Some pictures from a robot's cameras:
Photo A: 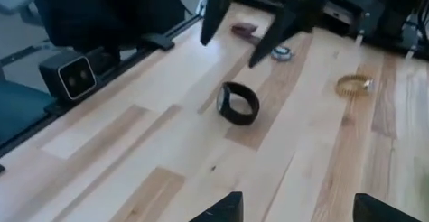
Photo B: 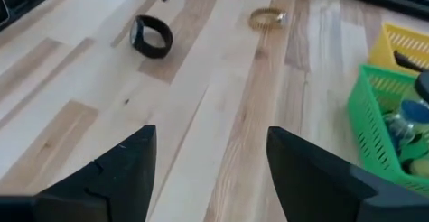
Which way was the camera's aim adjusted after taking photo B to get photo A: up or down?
Up

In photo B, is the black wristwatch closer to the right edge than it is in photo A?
No

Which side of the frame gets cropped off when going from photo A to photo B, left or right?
Left

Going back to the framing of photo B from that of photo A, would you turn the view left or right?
Right

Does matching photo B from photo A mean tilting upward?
No

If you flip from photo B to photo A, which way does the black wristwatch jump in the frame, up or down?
Down

